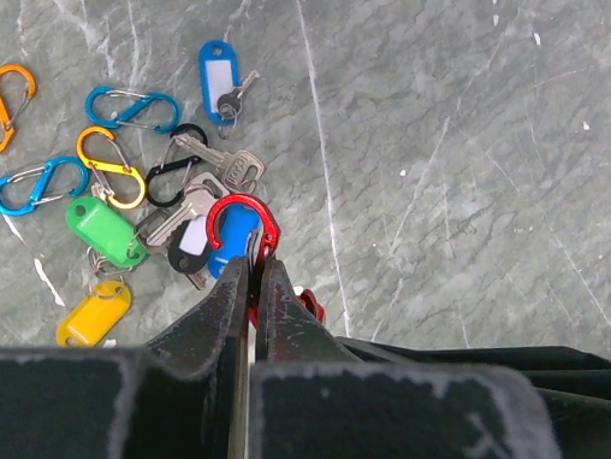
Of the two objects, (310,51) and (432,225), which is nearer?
(310,51)

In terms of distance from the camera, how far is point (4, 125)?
241 mm

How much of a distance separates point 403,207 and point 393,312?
0.065 meters

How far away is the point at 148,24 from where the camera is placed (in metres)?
0.260

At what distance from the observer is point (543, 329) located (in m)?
0.321

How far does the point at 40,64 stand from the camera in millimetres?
249

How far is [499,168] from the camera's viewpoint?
0.309m

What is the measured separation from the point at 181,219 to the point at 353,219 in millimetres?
103

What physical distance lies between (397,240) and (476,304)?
69 millimetres

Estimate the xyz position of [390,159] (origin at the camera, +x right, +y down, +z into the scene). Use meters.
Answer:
(0.052, -0.043, 0.294)

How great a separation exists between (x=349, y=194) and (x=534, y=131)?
0.133 m

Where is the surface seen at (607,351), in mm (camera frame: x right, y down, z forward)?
(206, 83, 333)

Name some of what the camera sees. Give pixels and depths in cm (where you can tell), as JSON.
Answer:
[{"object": "black tag", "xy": [188, 248], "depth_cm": 25.9}, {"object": "blue tag", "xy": [218, 75], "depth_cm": 26.6}, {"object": "red S-shaped carabiner keyring", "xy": [244, 223]}, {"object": "green tag", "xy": [105, 233], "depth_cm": 25.5}, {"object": "yellow tag", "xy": [95, 311], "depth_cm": 25.8}]

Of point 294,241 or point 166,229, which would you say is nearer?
point 166,229

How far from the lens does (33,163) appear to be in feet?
0.823

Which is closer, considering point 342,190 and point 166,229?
point 166,229

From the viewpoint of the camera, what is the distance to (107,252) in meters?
0.256

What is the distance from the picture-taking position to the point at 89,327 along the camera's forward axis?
258 millimetres
